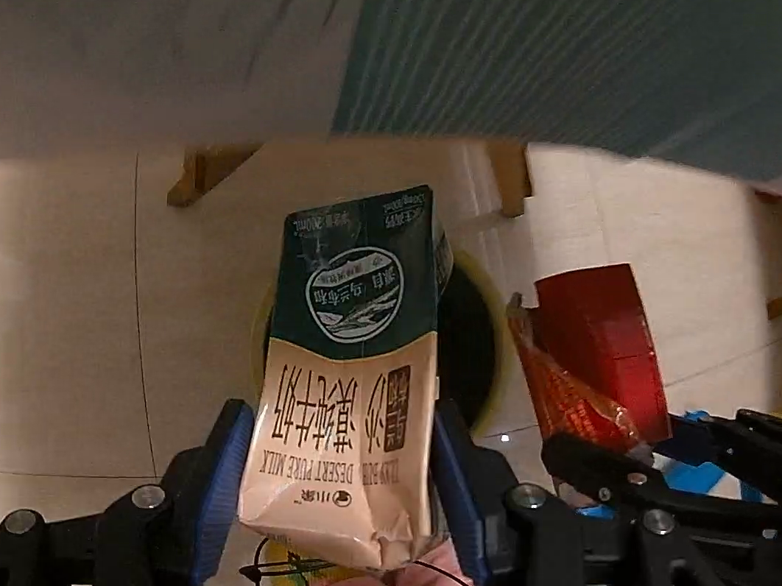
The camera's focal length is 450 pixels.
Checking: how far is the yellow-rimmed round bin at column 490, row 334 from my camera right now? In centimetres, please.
41.1cm

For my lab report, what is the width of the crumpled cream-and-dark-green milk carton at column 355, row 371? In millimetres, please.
44mm

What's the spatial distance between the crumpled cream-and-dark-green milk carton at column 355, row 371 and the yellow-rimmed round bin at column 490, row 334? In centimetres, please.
33.0cm

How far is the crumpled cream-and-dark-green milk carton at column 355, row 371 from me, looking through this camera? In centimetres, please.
11.0cm

